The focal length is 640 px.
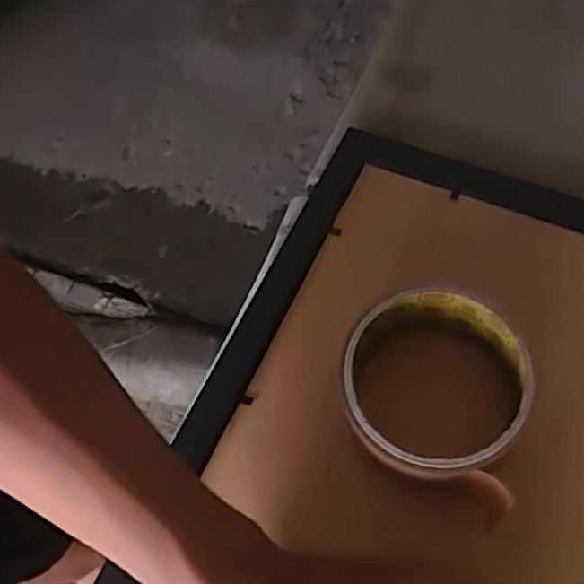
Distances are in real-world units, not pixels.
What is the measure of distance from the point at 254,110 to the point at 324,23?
0.282m

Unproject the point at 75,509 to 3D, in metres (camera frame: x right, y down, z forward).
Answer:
(-0.081, 0.082, 0.255)

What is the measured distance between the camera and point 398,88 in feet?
1.467

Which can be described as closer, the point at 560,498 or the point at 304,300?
the point at 560,498

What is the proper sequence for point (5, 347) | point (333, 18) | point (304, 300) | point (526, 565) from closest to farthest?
1. point (5, 347)
2. point (526, 565)
3. point (304, 300)
4. point (333, 18)

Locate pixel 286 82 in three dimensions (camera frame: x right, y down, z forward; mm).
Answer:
(-13, -510, 1541)

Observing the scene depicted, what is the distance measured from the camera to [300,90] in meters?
1.505

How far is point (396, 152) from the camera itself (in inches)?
15.18

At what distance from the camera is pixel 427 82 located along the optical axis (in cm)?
44.2

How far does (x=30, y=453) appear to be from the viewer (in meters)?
0.248

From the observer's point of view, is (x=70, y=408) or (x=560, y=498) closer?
(x=70, y=408)

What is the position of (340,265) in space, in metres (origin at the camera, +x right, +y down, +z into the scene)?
(0.028, -0.015, 0.370)

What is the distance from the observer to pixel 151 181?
4.821 feet

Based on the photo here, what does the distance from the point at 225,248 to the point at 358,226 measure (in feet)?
3.190

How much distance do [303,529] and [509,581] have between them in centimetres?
9.3

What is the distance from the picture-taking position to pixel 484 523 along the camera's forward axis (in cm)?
28.8

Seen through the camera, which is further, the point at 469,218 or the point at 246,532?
the point at 469,218

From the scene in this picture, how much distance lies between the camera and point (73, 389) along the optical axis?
0.257 meters

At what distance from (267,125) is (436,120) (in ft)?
3.775

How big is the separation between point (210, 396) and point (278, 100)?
4.390 ft

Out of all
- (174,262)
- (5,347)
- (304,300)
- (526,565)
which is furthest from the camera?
(174,262)

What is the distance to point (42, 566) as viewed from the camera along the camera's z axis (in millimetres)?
594

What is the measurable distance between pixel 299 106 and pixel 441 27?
1.038 metres
